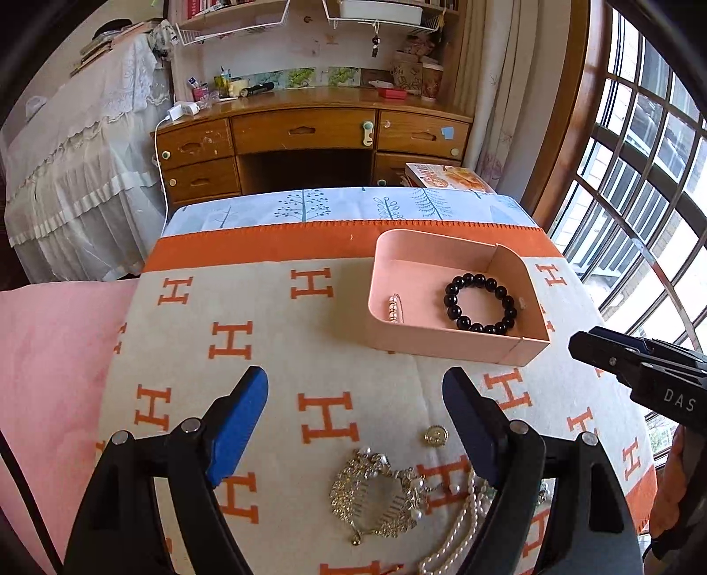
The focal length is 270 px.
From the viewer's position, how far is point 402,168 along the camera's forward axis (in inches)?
35.46

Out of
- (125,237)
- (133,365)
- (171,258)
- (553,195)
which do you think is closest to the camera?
(133,365)

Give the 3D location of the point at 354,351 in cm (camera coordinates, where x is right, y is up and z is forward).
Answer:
(0.3, -4.8, 25.0)

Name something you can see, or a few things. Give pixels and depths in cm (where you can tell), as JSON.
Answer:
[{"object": "gold ornate hair comb", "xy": [375, 494], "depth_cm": 16.9}, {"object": "pearl pin", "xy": [393, 307], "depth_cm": 27.4}, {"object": "small gold round button", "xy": [437, 435], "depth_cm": 19.7}, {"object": "pink tray", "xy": [446, 344], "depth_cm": 22.8}, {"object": "black bead bracelet", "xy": [481, 303]}, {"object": "pearl necklace", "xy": [459, 531]}]

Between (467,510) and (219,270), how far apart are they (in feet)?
1.19

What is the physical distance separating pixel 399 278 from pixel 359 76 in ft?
4.17

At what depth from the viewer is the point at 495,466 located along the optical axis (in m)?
0.06

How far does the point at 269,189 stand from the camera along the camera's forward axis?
1.11 meters

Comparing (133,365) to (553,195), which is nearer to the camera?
(133,365)

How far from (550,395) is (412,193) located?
37.9cm

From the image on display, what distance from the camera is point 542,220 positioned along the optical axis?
74.2 cm

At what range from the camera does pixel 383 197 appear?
0.43 meters

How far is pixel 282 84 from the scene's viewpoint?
99.5 centimetres

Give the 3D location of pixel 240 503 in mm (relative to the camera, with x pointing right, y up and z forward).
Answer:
(-88, -160, 157)

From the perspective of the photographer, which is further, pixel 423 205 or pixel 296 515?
pixel 423 205

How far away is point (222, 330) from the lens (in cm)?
25.6

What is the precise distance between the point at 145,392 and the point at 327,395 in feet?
0.62

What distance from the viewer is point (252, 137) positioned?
2.524 feet
